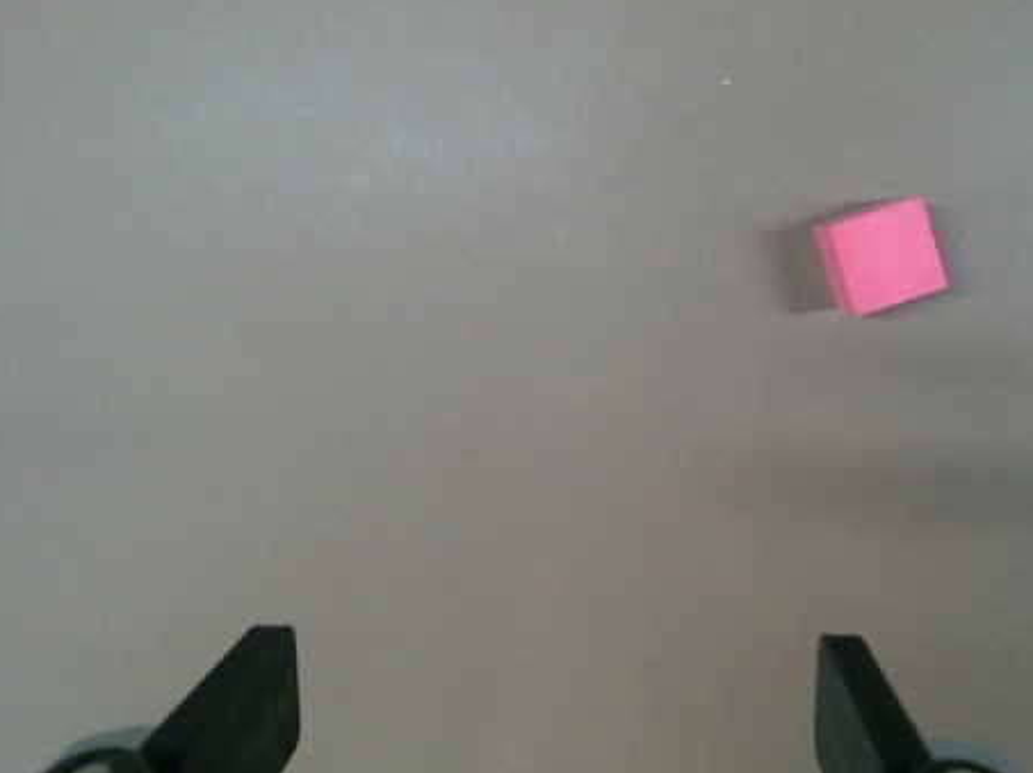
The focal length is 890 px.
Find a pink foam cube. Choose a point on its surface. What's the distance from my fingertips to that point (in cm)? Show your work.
Where the fingertips would meet: at (558, 683), depth: about 16.4 cm
Pink foam cube: at (883, 258), depth: about 54.7 cm
Forward = object depth - fingertip depth = 54.7 - 16.4 = 38.3 cm
Right of the fingertips: about 17.7 cm
Down from the fingertips: about -11.8 cm
Straight-line distance = sqrt(forward^2 + right^2 + down^2) = sqrt(38.3^2 + 17.7^2 + (-11.8)^2) = 43.8 cm
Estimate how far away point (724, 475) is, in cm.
63.5
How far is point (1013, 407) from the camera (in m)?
0.613
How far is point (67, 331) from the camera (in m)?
0.652
